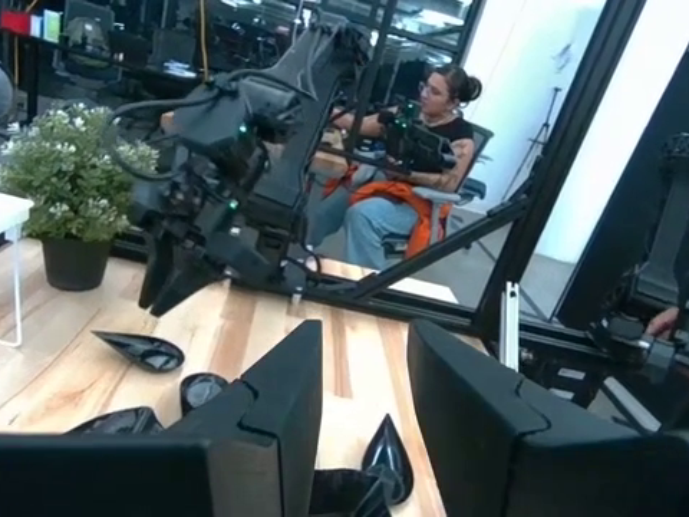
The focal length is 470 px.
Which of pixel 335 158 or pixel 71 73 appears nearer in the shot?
pixel 335 158

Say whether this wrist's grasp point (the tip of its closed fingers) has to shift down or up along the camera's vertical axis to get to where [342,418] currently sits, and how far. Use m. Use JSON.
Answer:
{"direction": "down", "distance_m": 0.151}

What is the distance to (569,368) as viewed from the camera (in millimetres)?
783

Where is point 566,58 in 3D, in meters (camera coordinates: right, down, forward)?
(1.624, -1.469, 3.464)

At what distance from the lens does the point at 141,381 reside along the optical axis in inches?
18.20

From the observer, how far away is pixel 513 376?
75 millimetres

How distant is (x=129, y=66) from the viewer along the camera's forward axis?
354.2cm

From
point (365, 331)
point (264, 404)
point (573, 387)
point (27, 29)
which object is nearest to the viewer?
point (264, 404)

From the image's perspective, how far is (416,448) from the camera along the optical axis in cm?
48.5

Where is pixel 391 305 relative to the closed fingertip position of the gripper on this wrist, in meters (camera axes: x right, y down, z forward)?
(0.068, 0.054, 0.635)

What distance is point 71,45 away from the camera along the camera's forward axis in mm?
3431

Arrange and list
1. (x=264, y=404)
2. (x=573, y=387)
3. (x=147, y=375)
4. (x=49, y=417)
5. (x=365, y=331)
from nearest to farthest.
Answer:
(x=264, y=404)
(x=49, y=417)
(x=147, y=375)
(x=365, y=331)
(x=573, y=387)

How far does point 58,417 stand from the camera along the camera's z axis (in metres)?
0.392

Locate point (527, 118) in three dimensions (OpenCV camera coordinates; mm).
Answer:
(1395, -1069, 3606)

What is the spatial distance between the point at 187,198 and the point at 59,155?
164 mm

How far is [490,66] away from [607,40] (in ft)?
11.107

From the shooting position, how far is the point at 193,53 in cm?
367.7

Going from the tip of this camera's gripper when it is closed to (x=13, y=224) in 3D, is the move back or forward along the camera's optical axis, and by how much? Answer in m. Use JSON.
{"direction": "forward", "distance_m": 0.280}

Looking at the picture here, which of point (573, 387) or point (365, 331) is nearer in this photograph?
point (365, 331)

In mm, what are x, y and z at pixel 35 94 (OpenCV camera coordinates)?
(-2394, -1273, 3483)

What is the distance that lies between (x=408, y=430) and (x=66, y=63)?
4.080 metres

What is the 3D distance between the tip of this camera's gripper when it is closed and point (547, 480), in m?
0.060

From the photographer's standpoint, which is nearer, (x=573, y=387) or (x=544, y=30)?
(x=573, y=387)

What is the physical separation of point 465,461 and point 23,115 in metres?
4.405

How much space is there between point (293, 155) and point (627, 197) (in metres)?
2.580

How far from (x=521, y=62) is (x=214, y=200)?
373.2 centimetres

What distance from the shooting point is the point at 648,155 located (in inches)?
99.98
